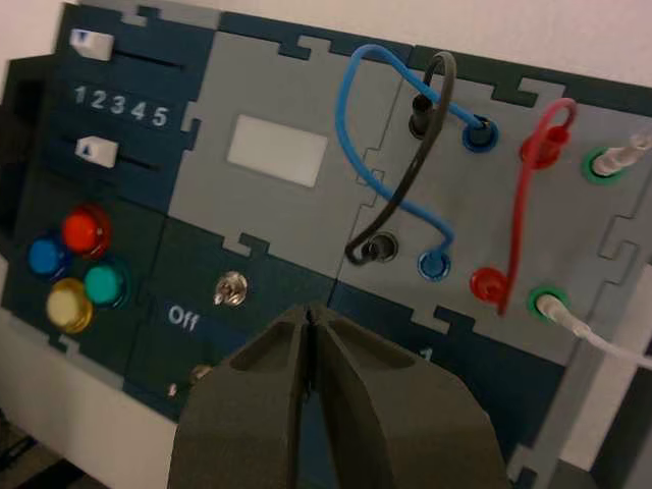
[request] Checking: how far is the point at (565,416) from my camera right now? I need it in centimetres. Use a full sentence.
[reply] The point at (565,416) lies at roughly 18.1 cm from the camera.
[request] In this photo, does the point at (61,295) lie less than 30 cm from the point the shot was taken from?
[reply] Yep.
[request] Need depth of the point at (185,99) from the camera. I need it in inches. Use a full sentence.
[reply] The camera sees the point at (185,99) at a depth of 8.7 in.
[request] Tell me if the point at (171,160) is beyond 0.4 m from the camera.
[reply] Nope.
